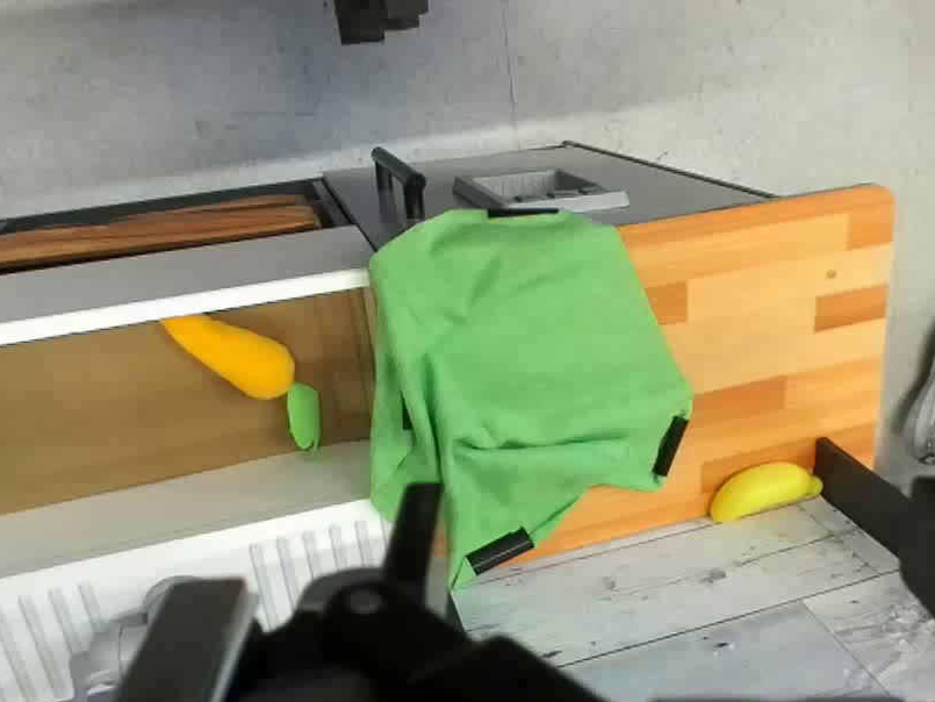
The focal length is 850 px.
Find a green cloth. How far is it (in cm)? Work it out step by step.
Location: (538, 348)
Edges: (426, 221), (564, 515)
Apparent size = sqrt((564 - 426)^2 + (515 - 221)^2) = 325 px
Physical size: about 23.3 cm
Distance from the camera = focal length * physical size / apparent size = 850 * 23.3 / 325 = 60.9 cm
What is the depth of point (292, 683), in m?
0.109
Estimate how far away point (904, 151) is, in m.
1.290
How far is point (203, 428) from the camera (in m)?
0.634
